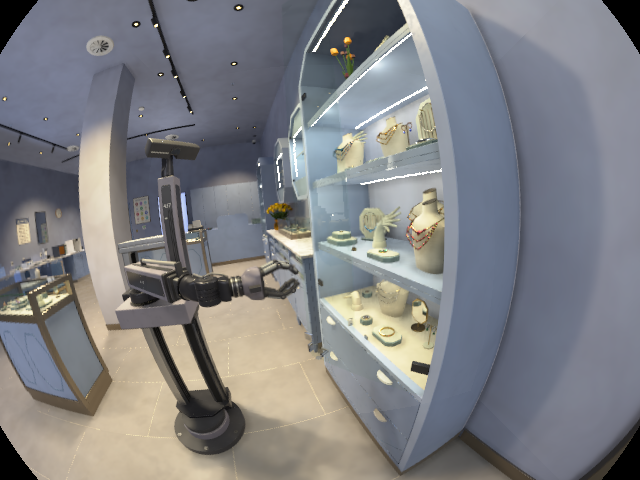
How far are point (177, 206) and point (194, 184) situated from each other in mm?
6714

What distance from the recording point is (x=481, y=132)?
15.69 inches

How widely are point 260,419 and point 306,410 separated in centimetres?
30.1

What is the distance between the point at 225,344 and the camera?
1.895m

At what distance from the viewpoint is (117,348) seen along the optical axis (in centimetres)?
153.3

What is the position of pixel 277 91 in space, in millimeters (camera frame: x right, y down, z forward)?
(-826, -2887, 3620)

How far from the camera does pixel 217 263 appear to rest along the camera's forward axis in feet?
16.688

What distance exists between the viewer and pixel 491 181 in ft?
1.397

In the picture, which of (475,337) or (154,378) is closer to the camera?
(475,337)

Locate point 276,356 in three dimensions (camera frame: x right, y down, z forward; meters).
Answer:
(-0.376, 1.008, 1.725)

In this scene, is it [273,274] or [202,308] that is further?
[273,274]

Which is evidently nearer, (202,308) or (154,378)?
(154,378)

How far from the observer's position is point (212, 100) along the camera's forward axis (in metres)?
3.447

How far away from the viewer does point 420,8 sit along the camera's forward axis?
0.305 m

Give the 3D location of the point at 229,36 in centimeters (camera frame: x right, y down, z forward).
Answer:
(-114.3, -257.0, 181.2)

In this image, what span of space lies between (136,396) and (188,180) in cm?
675.0

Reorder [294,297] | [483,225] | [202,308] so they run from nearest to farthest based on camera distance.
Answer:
[483,225], [294,297], [202,308]

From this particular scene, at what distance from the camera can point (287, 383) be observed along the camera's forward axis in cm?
138.9

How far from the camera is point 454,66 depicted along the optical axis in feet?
1.156

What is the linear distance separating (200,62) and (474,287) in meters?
3.837

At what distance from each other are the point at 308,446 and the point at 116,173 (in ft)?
10.956

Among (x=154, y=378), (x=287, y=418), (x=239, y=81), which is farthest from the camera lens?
(x=239, y=81)

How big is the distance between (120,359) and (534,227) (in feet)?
10.217
